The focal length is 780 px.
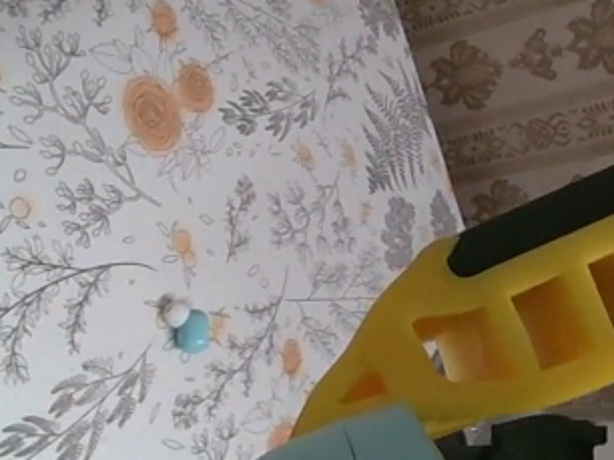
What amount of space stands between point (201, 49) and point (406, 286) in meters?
0.361

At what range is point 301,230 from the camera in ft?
1.629

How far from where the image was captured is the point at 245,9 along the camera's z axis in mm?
486

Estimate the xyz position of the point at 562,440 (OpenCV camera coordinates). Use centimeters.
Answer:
(15.5, 12.7, 46.0)

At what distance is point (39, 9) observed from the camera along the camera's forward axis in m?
0.353

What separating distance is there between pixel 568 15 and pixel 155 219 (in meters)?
0.454

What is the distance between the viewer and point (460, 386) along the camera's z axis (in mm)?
102

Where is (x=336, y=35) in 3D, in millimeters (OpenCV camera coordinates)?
(23, -144, 578)

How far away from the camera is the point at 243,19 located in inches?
18.95

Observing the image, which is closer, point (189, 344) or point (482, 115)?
point (189, 344)

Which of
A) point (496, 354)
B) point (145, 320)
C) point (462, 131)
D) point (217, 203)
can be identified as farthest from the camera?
point (462, 131)

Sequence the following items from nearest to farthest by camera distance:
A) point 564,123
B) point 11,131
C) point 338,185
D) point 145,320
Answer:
point 11,131 < point 145,320 < point 338,185 < point 564,123

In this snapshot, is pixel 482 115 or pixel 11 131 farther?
pixel 482 115

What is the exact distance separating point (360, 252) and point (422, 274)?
0.450 metres

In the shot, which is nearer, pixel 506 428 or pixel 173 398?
pixel 173 398

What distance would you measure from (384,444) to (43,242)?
0.268 m

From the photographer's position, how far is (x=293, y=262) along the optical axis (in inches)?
19.08

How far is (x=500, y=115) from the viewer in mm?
733

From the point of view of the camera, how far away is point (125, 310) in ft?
1.197

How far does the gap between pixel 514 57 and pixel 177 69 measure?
0.392 m

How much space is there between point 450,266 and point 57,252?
266 millimetres

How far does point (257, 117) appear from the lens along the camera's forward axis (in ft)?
1.564

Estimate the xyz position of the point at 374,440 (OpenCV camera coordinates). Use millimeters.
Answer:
(8, 26, 95)
